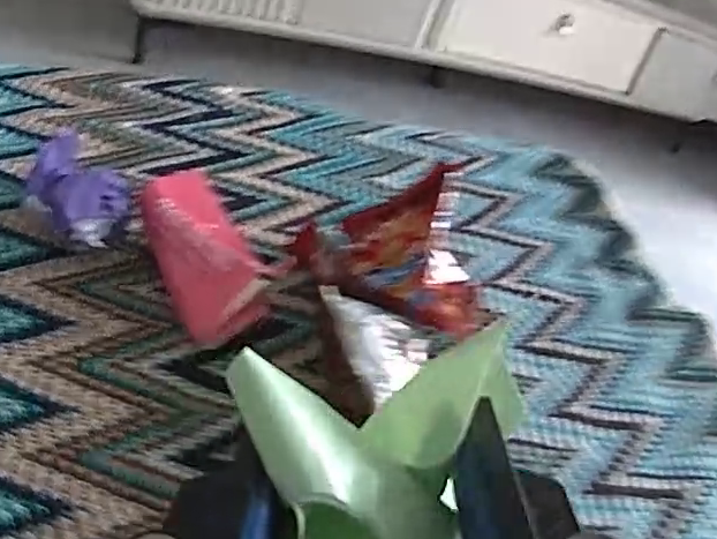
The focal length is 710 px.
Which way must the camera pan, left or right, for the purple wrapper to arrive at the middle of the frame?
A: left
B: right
A
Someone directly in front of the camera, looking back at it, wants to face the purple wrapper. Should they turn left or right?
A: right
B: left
A
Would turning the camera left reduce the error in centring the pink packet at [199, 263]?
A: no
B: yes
B
